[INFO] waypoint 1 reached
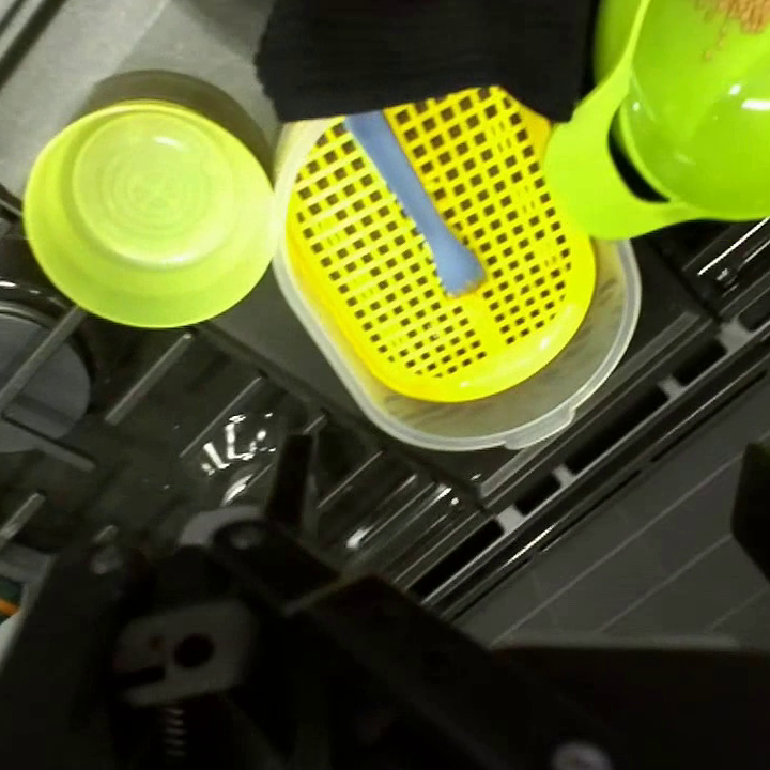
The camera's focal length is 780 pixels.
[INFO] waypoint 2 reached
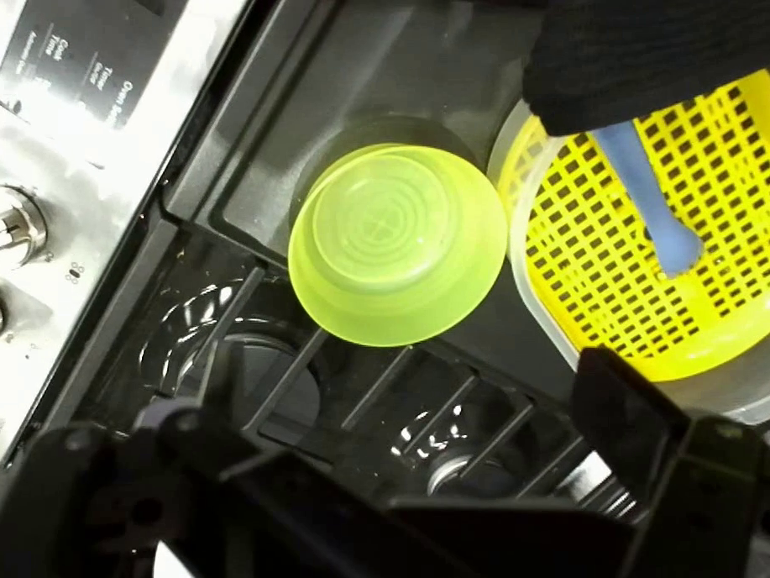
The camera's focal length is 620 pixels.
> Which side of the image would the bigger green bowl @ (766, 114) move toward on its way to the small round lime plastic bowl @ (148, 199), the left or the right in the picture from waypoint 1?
left
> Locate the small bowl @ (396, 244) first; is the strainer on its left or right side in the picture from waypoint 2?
right
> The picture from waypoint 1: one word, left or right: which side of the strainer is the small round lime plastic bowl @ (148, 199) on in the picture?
left
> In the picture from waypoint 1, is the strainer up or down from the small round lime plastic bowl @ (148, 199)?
down
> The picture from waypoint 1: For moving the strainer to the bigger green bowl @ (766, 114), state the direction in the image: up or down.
up
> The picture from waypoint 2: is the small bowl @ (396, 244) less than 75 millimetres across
no
